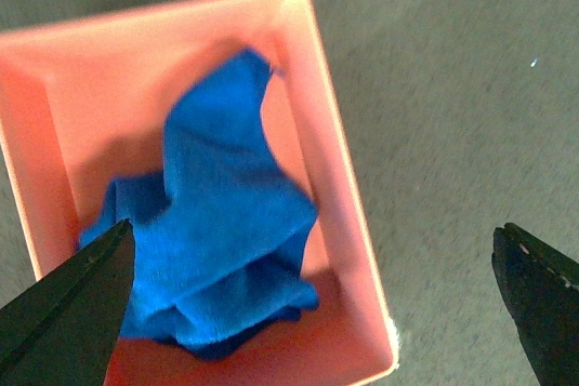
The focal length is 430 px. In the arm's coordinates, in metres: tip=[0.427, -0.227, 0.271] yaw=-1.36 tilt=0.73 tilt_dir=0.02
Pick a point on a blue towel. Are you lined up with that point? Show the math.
Blue towel: at (215, 231)
Going straight down, the gripper lands at: (228, 224)
Error right in the image: about -0.008 m
Error up in the image: about -0.005 m
Image right, in the arm's axes = (cos(yaw), sin(yaw)) = (cos(-1.36), sin(-1.36)) = (0.209, -0.978)
Image up, in the arm's axes = (-sin(yaw), cos(yaw)) = (0.978, 0.209)
Move = error right * image right + error up * image up = -0.008 * (0.209, -0.978) + (-0.005) * (0.978, 0.209) = (-0.007, 0.007) m
Target = tip + move = (0.427, -0.227) + (-0.007, 0.007) = (0.420, -0.220) m
Distance to move = sqrt((-0.007)^2 + 0.007^2) = 0.010 m
Lined up (within 0.02 m)? 0.010 < 0.02, so yes
